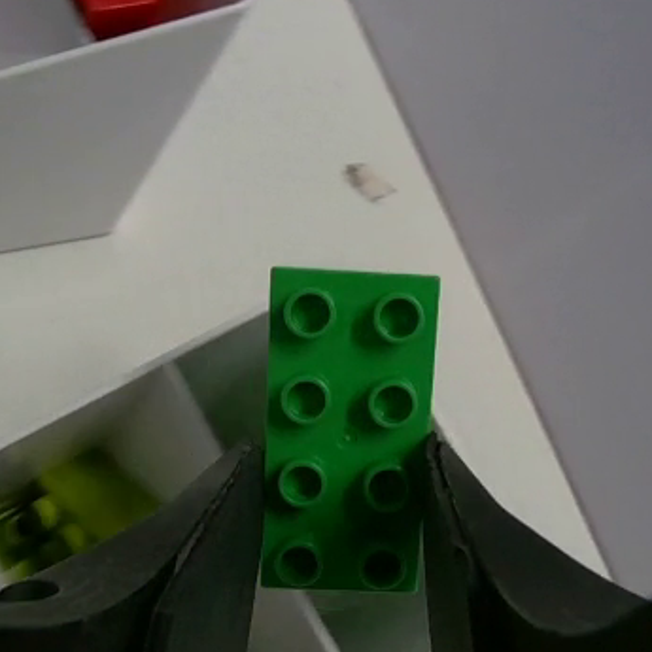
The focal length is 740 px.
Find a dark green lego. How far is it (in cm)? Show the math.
Pixel: (350, 335)
Endpoints: (342, 588), (355, 272)
Span in pixels = sqrt((355 - 342)^2 + (588 - 272)^2) = 316 px
Actual span ≈ 6.0 cm
Depth = focal length * actual span / span in pixels = 740 * 6.0 / 316 = 14.1 cm
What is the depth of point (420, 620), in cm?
19.9
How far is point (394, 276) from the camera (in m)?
0.14
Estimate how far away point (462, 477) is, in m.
0.12
